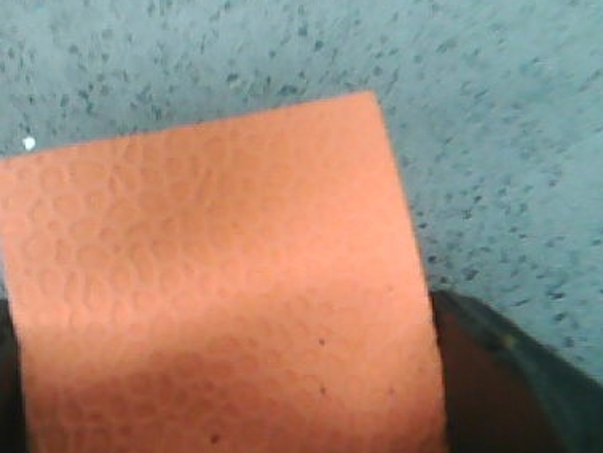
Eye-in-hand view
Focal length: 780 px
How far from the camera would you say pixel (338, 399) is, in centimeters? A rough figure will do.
11cm.

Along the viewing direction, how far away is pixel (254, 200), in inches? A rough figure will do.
4in.

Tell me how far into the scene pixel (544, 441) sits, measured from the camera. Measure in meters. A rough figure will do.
0.09m.

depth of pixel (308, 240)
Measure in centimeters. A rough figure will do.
11cm.

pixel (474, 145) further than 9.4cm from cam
Yes.

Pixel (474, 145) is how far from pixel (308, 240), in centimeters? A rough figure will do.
10cm.

